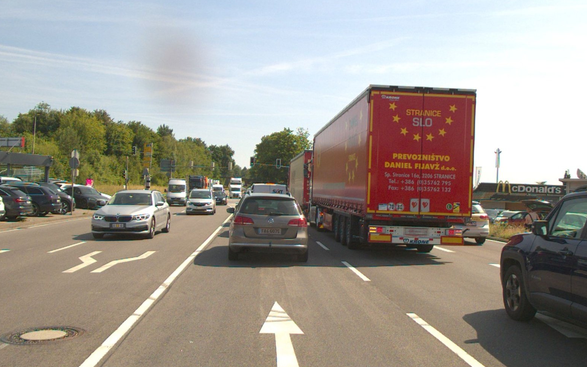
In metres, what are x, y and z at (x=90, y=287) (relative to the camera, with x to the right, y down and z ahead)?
(-3.16, 1.54, 9.47)

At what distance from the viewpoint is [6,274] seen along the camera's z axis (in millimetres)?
10852

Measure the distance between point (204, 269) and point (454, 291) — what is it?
15.3 feet

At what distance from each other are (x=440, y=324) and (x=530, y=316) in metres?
1.32

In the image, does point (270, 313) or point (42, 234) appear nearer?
point (270, 313)

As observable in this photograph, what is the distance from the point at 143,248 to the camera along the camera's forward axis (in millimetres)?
15911

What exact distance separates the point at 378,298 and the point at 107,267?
5.69 meters

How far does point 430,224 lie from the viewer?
1592cm

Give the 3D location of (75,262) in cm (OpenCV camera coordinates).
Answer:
(-455, 156, 1265)

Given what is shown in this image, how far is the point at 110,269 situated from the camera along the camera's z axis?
38.1ft

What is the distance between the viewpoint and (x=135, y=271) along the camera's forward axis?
11.2 metres

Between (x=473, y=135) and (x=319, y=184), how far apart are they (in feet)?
37.5

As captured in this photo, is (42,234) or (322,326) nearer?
(322,326)

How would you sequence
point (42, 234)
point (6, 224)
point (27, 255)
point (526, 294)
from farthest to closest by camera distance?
point (6, 224) → point (42, 234) → point (27, 255) → point (526, 294)

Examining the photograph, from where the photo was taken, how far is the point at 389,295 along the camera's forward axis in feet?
30.4

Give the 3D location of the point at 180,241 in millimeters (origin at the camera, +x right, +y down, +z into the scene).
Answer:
(-3328, 1624, 17901)

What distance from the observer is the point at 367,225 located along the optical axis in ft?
48.3

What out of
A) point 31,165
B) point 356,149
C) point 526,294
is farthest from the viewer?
point 31,165

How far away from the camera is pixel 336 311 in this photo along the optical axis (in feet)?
25.7

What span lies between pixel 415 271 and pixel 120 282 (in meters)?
5.73

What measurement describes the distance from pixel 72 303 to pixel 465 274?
24.5 feet

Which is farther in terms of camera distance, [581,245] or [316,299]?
[316,299]

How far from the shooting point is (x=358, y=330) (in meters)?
6.77
